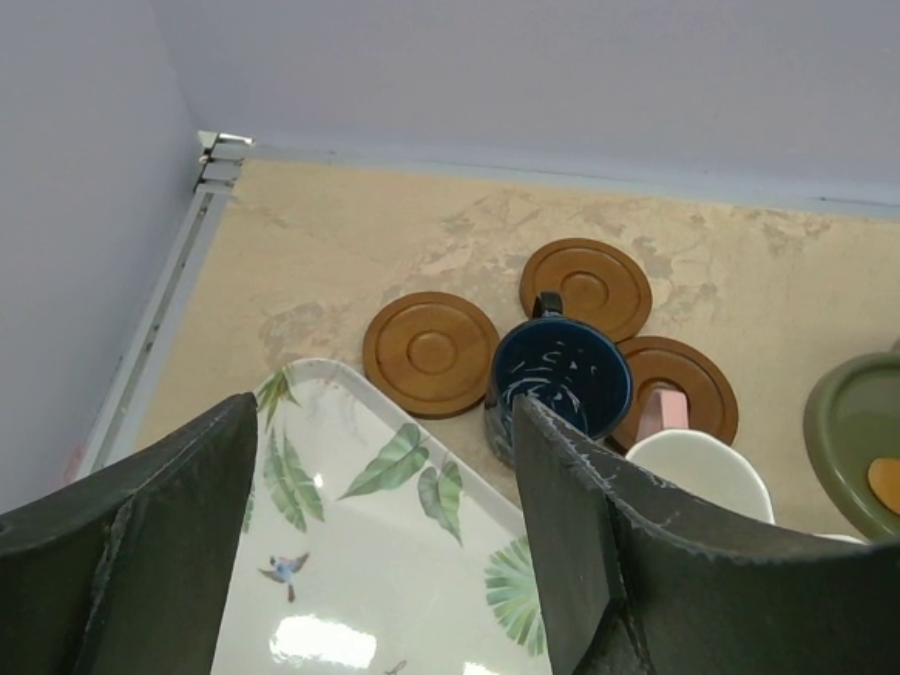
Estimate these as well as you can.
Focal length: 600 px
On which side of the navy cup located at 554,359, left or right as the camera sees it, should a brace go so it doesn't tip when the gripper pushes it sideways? right
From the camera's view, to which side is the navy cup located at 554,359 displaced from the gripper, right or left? right
